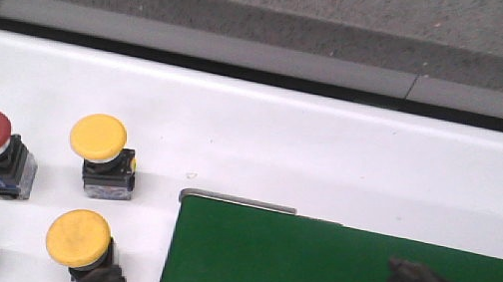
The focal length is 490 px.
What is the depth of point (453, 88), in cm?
44.1
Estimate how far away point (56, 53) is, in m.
0.47
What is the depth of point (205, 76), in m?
0.48
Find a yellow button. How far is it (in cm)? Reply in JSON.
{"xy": [78, 237], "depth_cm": 30.6}
